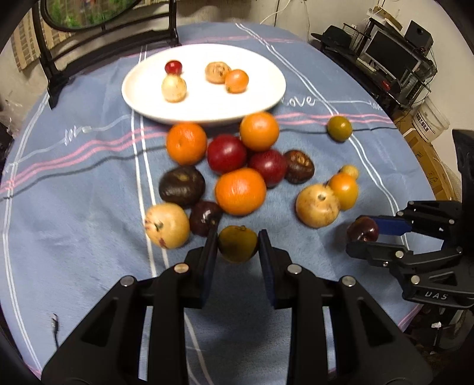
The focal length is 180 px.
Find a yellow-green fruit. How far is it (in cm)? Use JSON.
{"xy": [237, 242], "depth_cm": 11.2}
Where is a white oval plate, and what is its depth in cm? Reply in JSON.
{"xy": [261, 98], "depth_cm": 24.8}
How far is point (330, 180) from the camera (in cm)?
18.3
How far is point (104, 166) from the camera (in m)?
0.177
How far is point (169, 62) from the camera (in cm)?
24.0
